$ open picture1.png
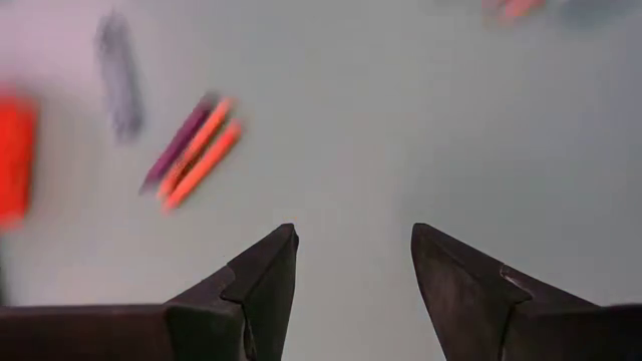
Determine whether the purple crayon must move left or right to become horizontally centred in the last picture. Right
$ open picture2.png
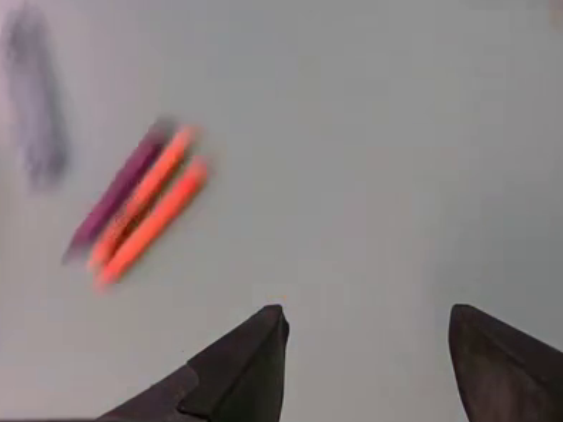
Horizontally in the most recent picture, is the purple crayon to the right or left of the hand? Left
